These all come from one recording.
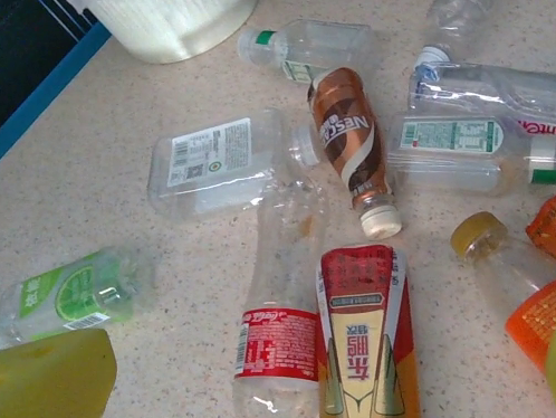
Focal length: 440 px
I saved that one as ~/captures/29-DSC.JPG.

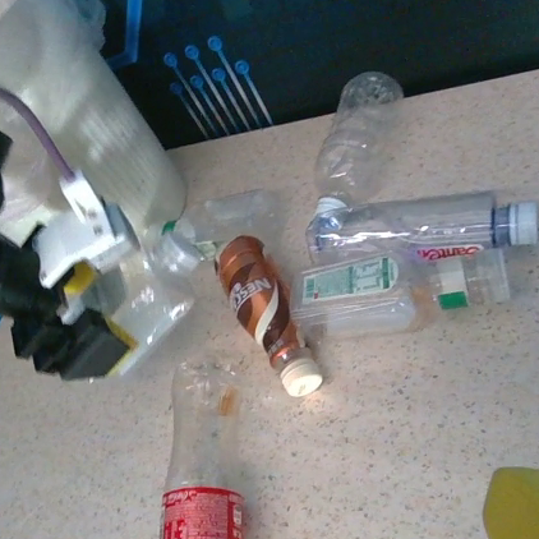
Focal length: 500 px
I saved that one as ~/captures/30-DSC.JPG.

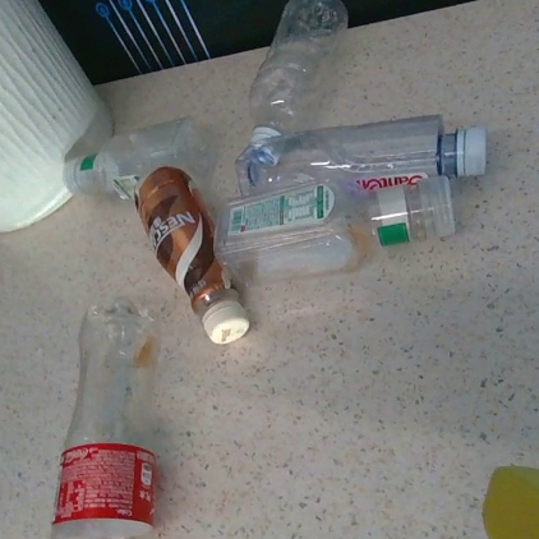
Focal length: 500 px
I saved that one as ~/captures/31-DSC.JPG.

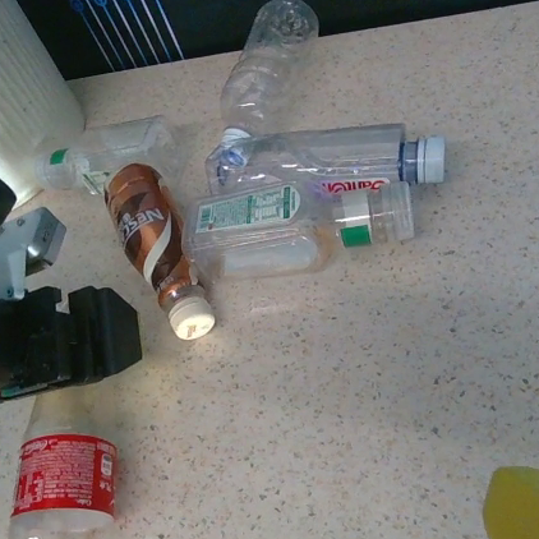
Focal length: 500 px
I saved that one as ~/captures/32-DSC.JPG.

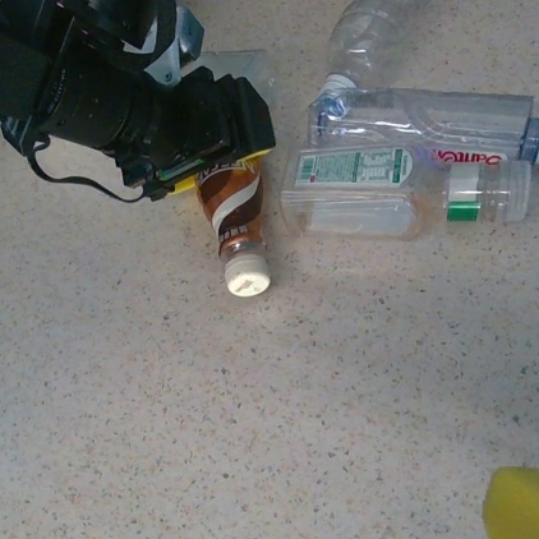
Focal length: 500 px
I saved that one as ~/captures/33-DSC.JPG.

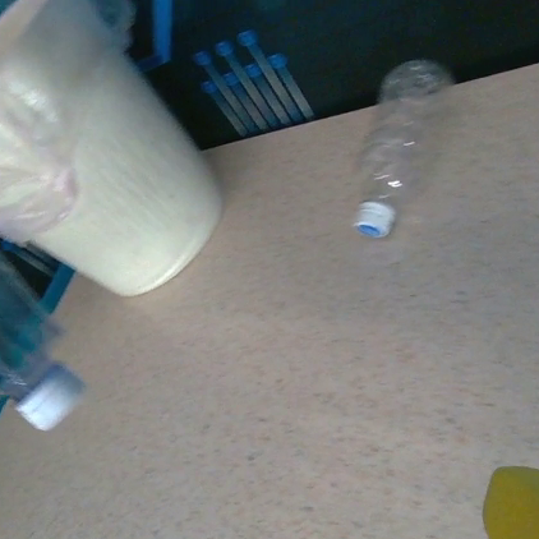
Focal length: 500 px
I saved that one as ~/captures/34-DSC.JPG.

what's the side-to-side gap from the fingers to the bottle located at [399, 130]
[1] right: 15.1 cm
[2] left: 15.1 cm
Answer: [1] right: 15.1 cm
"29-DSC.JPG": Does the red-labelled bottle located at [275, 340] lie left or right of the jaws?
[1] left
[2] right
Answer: [1] left
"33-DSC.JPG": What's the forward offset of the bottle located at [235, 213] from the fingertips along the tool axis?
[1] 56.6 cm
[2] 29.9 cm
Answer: [2] 29.9 cm
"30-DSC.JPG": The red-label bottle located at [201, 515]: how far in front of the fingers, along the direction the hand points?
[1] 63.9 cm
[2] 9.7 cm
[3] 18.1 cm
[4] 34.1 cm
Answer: [3] 18.1 cm
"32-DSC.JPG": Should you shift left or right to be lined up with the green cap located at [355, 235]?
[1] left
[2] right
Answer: [2] right
